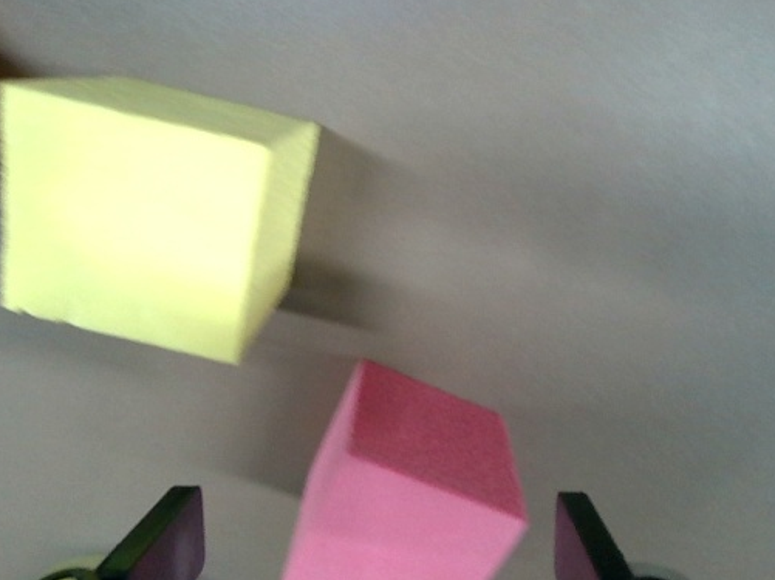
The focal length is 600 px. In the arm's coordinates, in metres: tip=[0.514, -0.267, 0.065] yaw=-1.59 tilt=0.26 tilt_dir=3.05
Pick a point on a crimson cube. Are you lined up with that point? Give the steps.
Crimson cube: at (406, 503)
Where the gripper would land: (383, 488)
Gap right in the image ≈ 0.006 m
Gap up in the image ≈ -0.006 m
Image right, in the arm's axes = (cos(yaw), sin(yaw)) = (cos(-1.59), sin(-1.59)) = (-0.019, -1.000)
Image up, in the arm's axes = (-sin(yaw), cos(yaw)) = (1.000, -0.019)
Move = gap right · image right + gap up · image up = 0.006 · (-0.019, -1.000) + (-0.006) · (1.000, -0.019) = (-0.006, -0.006) m
New position = tip + move = (0.514, -0.267) + (-0.006, -0.006) = (0.508, -0.273) m
Distance to move = √((-0.006)² + (-0.006)²) = 0.008 m
Lined up (within 0.02 m)? 0.008 < 0.02, so yes
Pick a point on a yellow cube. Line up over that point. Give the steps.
Yellow cube: at (152, 214)
Where the gripper would land: (383, 488)
Gap right in the image ≈ -0.054 m
Gap up in the image ≈ 0.084 m
Image right, in the arm's axes = (cos(yaw), sin(yaw)) = (cos(-1.59), sin(-1.59)) = (-0.019, -1.000)
Image up, in the arm's axes = (-sin(yaw), cos(yaw)) = (1.000, -0.019)
Move = gap right · image right + gap up · image up = -0.054 · (-0.019, -1.000) + 0.084 · (1.000, -0.019) = (0.085, 0.052) m
New position = tip + move = (0.514, -0.267) + (0.085, 0.052) = (0.599, -0.215) m
Distance to move = √(0.085² + 0.052²) = 0.100 m
Lined up already (within 0.02 m)? 0.100 ≥ 0.02, so no
